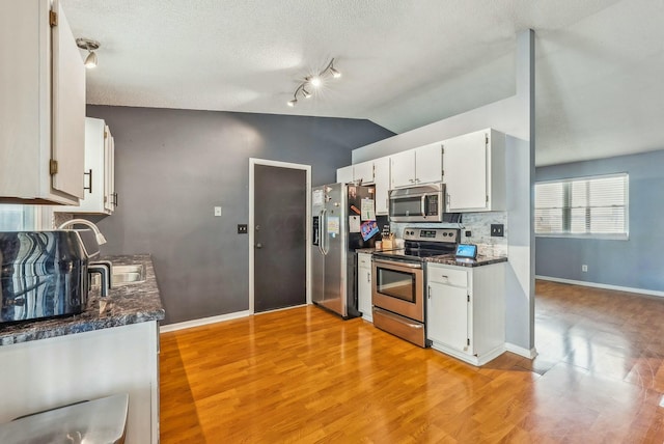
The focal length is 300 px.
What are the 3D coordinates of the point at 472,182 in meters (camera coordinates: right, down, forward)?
(1.31, -0.37, 2.81)

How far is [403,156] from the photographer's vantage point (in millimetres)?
3533

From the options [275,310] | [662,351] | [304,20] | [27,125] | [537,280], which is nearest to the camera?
[27,125]

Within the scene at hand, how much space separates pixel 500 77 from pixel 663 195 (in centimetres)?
364

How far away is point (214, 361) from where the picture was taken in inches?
104

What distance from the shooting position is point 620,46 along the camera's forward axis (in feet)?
8.35

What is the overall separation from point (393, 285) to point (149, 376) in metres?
2.43

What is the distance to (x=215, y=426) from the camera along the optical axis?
1.83 meters

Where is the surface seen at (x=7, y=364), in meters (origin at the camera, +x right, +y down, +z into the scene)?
(-1.03, 0.45, 0.96)

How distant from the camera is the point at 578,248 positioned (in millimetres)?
5477

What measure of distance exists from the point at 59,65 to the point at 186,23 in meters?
1.36

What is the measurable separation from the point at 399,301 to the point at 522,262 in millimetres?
1164

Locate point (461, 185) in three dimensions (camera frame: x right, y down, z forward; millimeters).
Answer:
(1246, -355, 2912)

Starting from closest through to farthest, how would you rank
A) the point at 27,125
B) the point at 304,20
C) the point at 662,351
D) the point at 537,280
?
the point at 27,125, the point at 304,20, the point at 662,351, the point at 537,280

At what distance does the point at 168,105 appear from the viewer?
132 inches

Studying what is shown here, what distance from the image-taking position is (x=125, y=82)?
271 centimetres

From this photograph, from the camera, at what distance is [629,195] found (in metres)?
4.88

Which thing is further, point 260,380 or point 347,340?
point 347,340

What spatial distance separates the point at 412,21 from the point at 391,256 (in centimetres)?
208

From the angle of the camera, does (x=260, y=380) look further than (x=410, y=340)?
No

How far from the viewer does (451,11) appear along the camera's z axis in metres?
2.20

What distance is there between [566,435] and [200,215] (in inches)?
145

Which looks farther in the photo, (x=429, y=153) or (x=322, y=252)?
(x=322, y=252)
